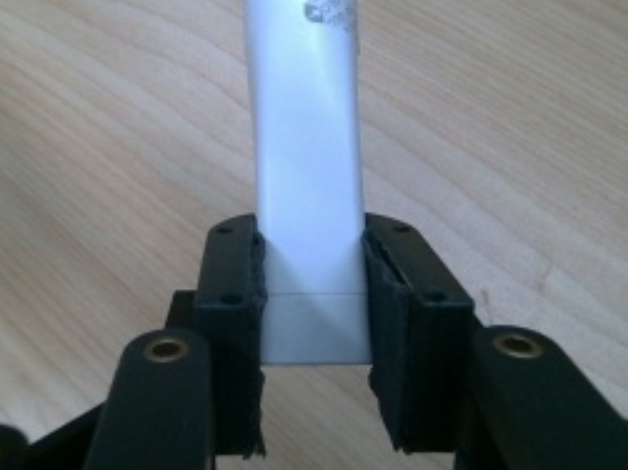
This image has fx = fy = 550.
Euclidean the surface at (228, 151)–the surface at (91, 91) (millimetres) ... 53
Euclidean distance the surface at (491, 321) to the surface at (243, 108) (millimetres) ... 103
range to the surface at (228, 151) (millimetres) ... 176
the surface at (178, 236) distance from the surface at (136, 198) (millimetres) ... 19
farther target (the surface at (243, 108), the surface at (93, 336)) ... surface at (243, 108)
